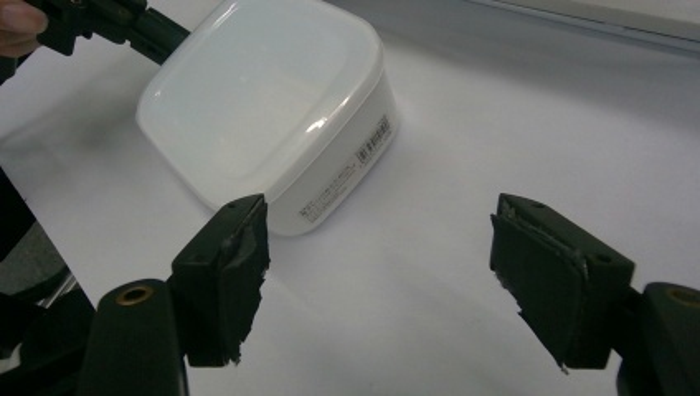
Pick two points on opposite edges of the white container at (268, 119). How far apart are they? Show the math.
Actual span ≈ 13.1 cm
Opposite edges: (195, 30), (358, 178)
Span in the image = √((358 − 195)² + (178 − 30)²) = 220 px
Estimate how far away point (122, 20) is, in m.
0.219
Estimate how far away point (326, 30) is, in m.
0.175
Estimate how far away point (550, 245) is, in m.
0.076
